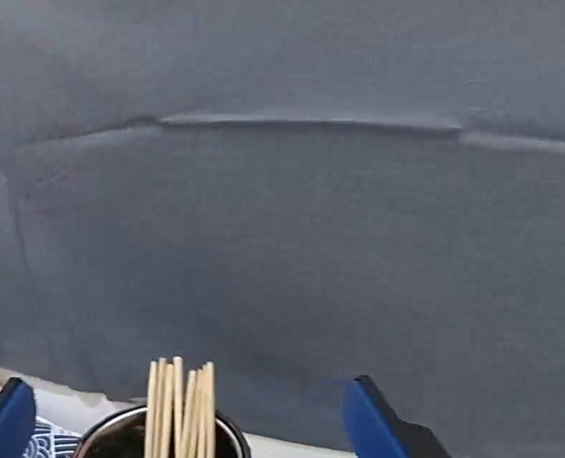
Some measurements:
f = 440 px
Quick sanity check: the surface at (496,30) more than 0.56 meters out from the camera? Answer yes or no.
No
How far is it from the surface at (251,92) over to the surface at (496,30)?
Approx. 0.169 meters
what depth is the surface at (480,359) at
Approx. 0.317 meters
I'd like to know the distance between the surface at (457,82) and the surface at (480,359).
Approx. 0.208 meters
Tell me the distance from the viewpoint to the surface at (457,82).
Approx. 0.251 meters
